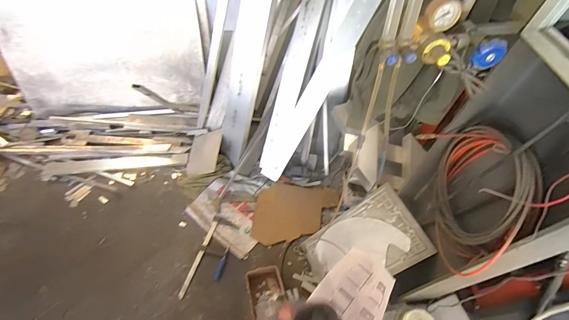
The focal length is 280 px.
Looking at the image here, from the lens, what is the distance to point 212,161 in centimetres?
162.4

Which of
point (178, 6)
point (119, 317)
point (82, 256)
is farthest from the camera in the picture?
point (178, 6)

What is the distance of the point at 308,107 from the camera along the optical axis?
1.573 m

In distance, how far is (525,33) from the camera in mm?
536

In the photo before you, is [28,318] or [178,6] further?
[178,6]

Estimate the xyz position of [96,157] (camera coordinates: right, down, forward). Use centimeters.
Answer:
(-118.6, -1.4, 178.3)

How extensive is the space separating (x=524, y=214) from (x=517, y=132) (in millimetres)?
259

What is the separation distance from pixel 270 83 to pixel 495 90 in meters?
1.230

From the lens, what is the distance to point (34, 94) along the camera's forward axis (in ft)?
5.985

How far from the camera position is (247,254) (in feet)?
4.915

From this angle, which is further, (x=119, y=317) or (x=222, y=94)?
(x=222, y=94)

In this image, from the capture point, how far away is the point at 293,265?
1480mm

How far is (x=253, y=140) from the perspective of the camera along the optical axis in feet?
5.488

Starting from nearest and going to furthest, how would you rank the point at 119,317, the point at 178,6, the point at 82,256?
the point at 119,317 → the point at 82,256 → the point at 178,6

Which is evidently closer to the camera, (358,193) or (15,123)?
(358,193)

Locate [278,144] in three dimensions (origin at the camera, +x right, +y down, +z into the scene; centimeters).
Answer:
(-3.7, -9.7, 171.2)

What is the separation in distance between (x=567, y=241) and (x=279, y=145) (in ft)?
4.174

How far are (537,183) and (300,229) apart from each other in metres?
1.097

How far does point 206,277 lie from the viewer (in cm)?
143.3

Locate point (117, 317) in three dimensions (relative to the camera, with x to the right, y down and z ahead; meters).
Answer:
(-0.778, 0.733, 1.317)

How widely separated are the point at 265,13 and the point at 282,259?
120.3cm

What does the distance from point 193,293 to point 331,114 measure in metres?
1.208

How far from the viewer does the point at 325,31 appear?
1487 mm
